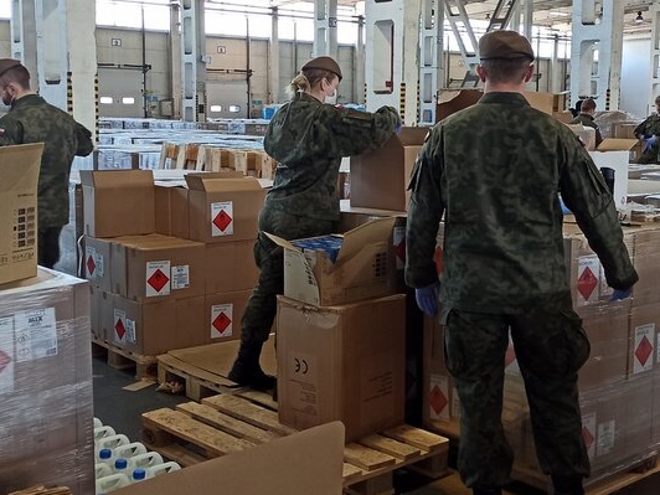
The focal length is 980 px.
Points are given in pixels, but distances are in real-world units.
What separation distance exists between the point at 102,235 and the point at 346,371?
8.38 ft

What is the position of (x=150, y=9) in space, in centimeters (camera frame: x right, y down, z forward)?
(-522, -695, 2871)

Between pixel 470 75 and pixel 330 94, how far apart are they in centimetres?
1212

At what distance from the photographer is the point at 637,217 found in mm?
4115

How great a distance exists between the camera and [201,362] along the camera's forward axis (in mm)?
5501

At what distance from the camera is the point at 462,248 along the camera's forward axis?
3459 millimetres

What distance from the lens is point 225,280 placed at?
5932mm

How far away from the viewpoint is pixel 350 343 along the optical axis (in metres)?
3.97

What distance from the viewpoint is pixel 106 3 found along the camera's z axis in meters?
27.8

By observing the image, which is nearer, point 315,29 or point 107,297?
point 107,297

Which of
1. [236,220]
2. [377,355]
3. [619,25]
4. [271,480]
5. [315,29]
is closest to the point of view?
[271,480]

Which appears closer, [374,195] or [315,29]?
[374,195]

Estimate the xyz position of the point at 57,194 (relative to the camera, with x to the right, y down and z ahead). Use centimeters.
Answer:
(-160, -31, 580)

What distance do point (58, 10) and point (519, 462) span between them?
19.4 ft

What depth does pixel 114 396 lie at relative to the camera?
5459 millimetres

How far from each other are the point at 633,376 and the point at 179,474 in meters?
3.16

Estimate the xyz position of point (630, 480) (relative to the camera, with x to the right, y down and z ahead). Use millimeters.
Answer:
(1259, 977, 4031)

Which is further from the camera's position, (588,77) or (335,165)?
(588,77)

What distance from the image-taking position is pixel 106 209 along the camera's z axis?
235 inches

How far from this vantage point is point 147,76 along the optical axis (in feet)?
95.0

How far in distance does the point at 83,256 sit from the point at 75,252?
595mm

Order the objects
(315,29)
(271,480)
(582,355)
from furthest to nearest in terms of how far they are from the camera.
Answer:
1. (315,29)
2. (582,355)
3. (271,480)

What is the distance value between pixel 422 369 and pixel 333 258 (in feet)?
2.45
